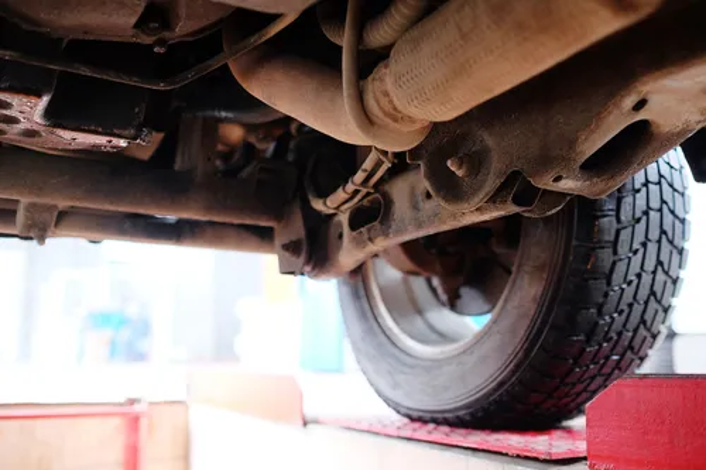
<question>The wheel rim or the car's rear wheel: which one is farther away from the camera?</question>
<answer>It's the wheel rim.</answer>
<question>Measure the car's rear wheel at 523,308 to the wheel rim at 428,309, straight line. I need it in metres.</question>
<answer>About 0.52 m, straight-line.</answer>
